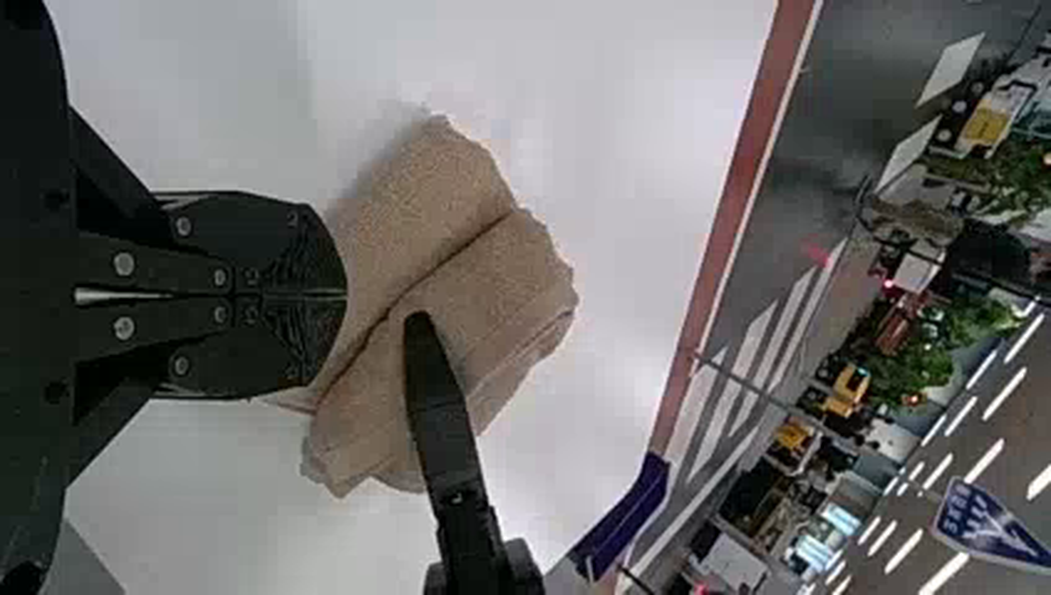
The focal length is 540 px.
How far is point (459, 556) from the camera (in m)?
0.256
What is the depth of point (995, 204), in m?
7.220
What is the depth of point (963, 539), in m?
2.556
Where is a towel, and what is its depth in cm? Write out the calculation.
Pixel: (435, 209)
Endpoints: (310, 424), (514, 201)
Span in the image = sqrt((514 - 310)**2 + (424 - 201)**2) = 302 px
Actual span ~ 16.6 cm
Depth = focal length * actual span / span in the image = 540 * 16.6 / 302 = 29.7 cm
